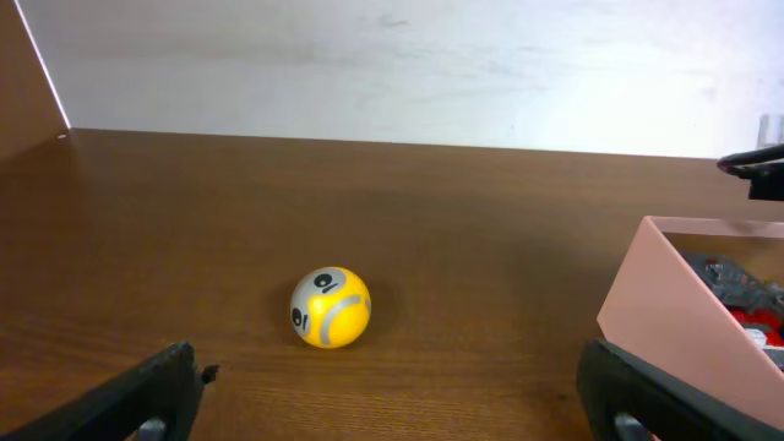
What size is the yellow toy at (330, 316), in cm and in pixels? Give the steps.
Physical span ≈ 5.6 cm
Opposite edges: (330, 267), (330, 347)
Apparent span = 347 - 267 = 80 px
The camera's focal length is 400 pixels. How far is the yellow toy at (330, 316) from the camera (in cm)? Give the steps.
Distance = focal length · physical span / apparent span = 400 · 5.6 / 80 = 28.0 cm
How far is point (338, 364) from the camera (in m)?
0.287
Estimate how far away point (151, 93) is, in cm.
60.4
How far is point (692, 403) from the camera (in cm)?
6.3
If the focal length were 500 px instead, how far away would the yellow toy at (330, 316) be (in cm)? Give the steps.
Distance = focal length · physical span / apparent span = 500 · 5.6 / 80 = 35.0 cm
